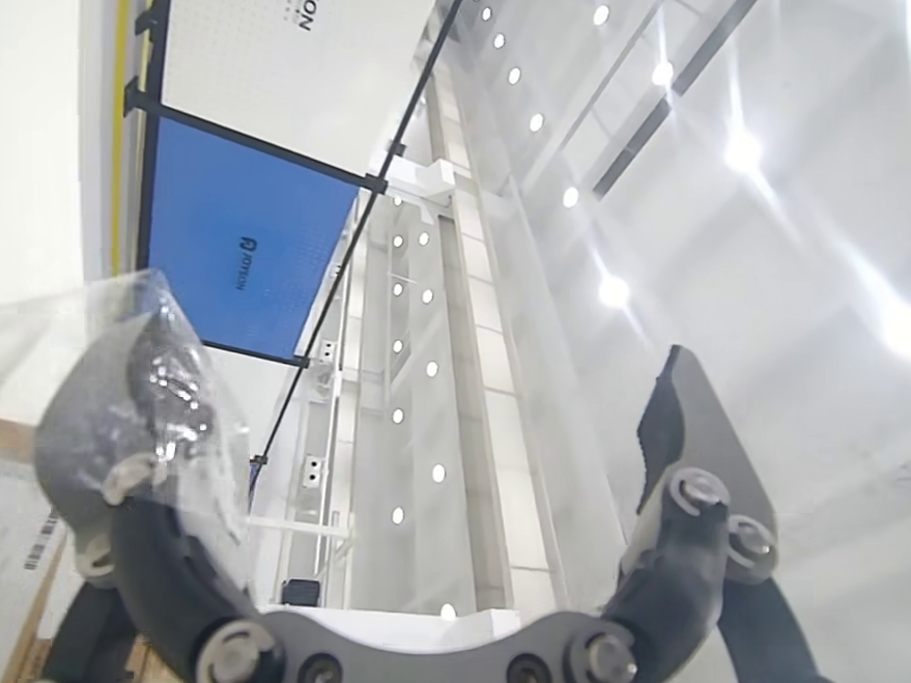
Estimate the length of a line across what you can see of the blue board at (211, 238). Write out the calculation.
True size ≈ 94.5 cm
Edges: (151, 217), (323, 277)
Size in the image = √((323 − 151)² + (277 − 217)²) = 182 px
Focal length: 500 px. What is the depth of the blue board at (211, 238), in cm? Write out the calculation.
Distance = focal length × true size ÷ size in the image = 500 × 94.5 ÷ 182 = 259.6 cm
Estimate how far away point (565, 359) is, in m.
6.030
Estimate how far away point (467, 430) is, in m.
6.670
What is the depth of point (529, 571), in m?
5.443
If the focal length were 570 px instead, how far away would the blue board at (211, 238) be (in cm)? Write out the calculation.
Distance = focal length × true size ÷ size in the image = 570 × 94.5 ÷ 182 = 296.0 cm
